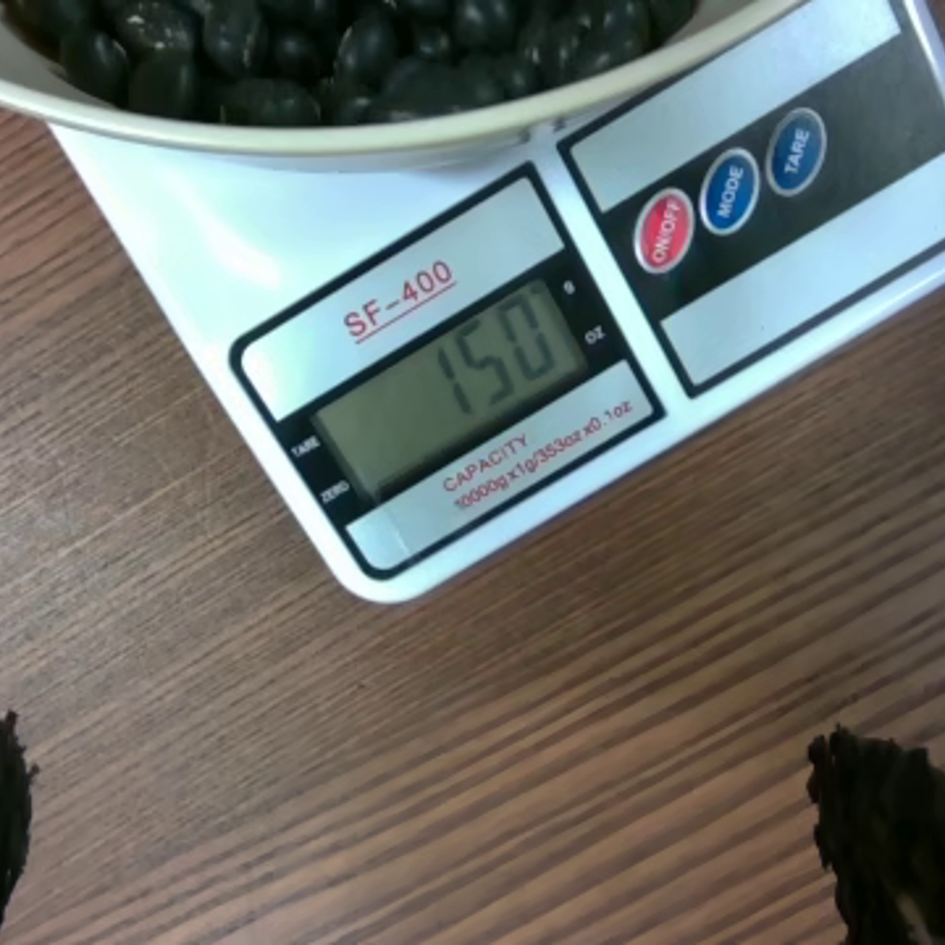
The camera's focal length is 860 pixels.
What distance is the scale at x=468, y=329 from the camera at? (in inches)
6.4 in
Report the depth value at the display at x=437, y=397. (in inches)
6.5 in
What's the real length of the display at x=437, y=397, longest dimension? (in inches)
2.0 in
Grasp planning: width of the display at x=437, y=397? (in inches)
0.8 in
how far is it the display at x=437, y=397 to the scale at x=468, y=329
(in inches)
0.6 in
